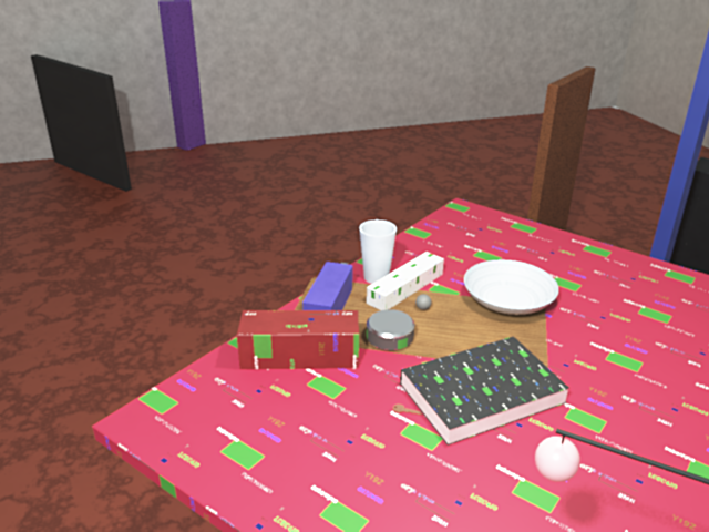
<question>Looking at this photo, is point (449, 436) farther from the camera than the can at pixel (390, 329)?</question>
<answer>No.</answer>
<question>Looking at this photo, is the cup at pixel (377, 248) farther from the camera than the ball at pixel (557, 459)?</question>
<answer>Yes.</answer>
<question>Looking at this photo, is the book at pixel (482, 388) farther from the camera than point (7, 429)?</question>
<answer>No.</answer>
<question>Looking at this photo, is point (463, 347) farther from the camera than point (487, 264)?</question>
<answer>No.</answer>
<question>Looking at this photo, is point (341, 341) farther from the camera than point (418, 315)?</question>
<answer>No.</answer>
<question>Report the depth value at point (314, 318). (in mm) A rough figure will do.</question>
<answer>1122</answer>
